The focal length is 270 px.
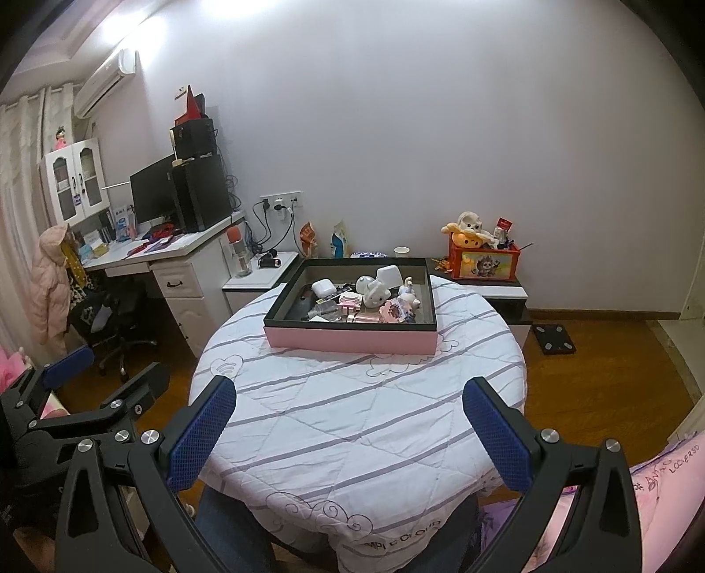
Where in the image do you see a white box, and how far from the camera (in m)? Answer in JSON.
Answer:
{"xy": [390, 276], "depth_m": 0.539}

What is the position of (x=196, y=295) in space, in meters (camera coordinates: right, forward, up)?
(-0.715, 1.147, 0.035)

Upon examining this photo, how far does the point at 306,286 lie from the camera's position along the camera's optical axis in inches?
23.36

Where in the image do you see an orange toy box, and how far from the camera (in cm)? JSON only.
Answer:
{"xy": [483, 265], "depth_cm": 112.1}

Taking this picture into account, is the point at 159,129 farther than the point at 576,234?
Yes

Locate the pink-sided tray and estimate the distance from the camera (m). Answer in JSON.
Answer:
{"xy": [350, 340], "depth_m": 0.422}

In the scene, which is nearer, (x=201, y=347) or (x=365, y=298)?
(x=365, y=298)

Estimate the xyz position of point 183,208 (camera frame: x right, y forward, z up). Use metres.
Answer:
(-0.819, 1.123, 0.468)

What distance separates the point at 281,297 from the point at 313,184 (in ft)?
3.29

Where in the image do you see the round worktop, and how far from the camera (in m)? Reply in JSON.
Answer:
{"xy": [353, 423], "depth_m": 0.322}

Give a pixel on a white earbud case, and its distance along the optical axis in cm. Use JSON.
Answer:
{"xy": [324, 288], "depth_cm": 54.7}

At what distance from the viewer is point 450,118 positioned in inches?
39.03

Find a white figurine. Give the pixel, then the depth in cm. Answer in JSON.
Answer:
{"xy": [372, 291], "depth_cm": 50.6}

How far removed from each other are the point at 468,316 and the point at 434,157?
98.6cm

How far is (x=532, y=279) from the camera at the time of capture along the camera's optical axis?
1.33 m

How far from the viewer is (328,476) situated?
0.859 feet

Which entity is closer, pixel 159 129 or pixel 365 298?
pixel 365 298

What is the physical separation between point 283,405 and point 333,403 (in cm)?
7.1

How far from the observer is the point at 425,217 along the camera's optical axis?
1.29 metres

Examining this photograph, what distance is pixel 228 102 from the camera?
3.574 feet

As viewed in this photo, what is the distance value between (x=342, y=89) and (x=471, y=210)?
88.1 centimetres

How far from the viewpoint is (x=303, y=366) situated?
1.369 ft

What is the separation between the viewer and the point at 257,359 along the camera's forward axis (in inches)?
17.18
